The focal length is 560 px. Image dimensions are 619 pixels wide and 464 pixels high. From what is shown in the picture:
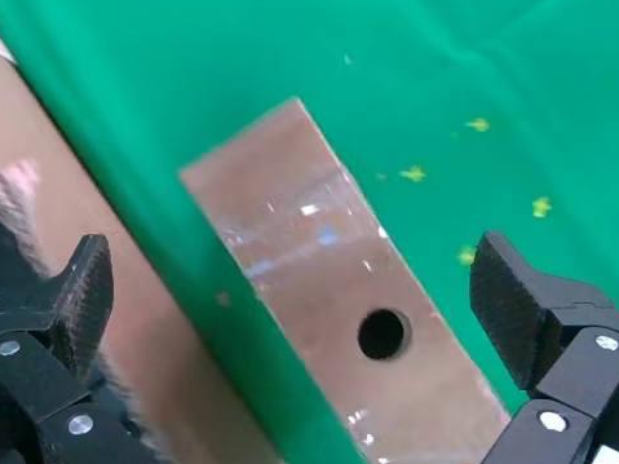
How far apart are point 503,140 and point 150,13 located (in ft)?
0.958

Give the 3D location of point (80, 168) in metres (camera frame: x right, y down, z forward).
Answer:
(-0.171, -0.047, 0.403)

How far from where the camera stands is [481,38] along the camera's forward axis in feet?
1.476

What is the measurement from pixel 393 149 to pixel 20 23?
30.3cm

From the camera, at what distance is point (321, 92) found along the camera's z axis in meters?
0.438

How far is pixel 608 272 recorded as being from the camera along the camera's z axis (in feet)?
1.567

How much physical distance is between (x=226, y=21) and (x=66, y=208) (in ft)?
0.664

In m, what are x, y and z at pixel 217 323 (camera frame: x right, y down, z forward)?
(-0.073, 0.073, 0.442)

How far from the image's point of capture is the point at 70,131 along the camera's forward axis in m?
0.414

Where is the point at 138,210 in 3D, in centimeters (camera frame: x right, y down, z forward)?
(-13.3, -1.7, 42.6)

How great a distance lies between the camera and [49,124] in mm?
400

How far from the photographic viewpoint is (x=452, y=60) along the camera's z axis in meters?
0.449

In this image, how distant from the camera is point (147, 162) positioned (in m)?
0.424

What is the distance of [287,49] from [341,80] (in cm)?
4.8

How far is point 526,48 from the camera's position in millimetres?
455

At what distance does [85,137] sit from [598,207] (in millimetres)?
409

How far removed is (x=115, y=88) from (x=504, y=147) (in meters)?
0.308

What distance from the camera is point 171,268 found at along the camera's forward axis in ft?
1.420
